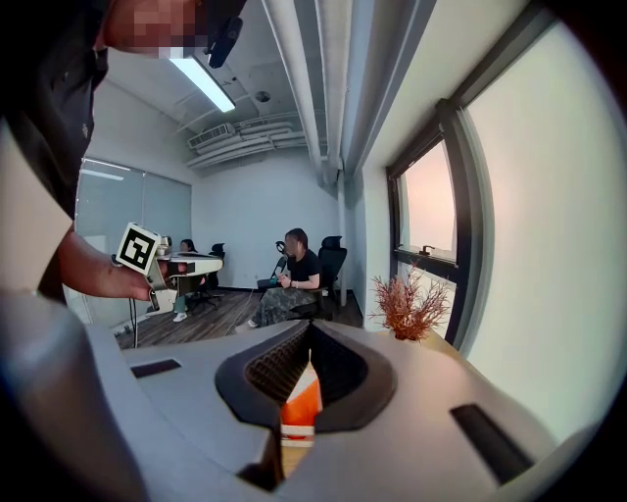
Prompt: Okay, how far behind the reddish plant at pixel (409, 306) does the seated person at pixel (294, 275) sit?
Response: Approx. 1.12 metres.

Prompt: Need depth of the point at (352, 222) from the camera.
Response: Approx. 2.27 metres.

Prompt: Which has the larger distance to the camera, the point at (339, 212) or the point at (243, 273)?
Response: The point at (243, 273).

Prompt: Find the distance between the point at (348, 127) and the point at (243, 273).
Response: Approx. 2.96 metres.

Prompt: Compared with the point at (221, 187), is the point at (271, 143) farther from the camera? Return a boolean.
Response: False

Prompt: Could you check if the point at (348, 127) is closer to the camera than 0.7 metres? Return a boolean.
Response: False

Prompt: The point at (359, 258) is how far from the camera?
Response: Approx. 2.00 metres.

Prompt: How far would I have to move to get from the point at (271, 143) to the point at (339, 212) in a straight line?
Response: Approx. 1.66 metres.

